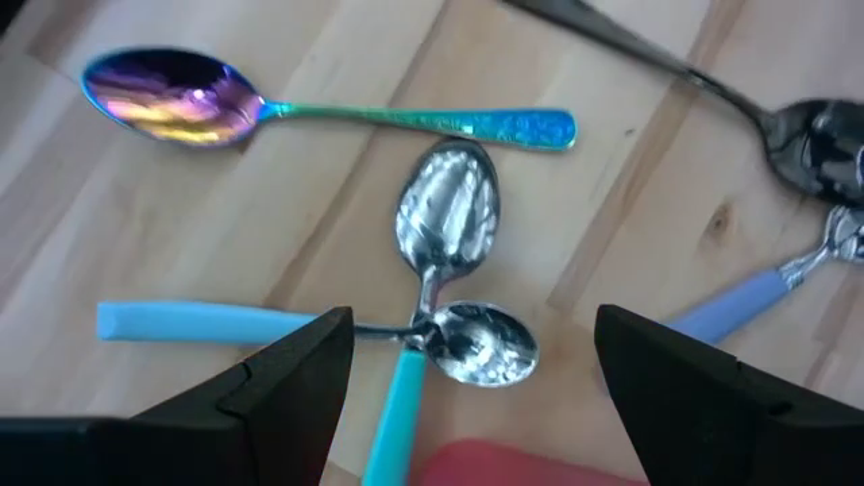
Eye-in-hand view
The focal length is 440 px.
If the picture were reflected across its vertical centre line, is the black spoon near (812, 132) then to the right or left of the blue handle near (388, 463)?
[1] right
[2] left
2
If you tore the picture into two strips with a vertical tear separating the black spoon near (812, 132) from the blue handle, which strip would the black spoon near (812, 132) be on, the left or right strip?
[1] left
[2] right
2
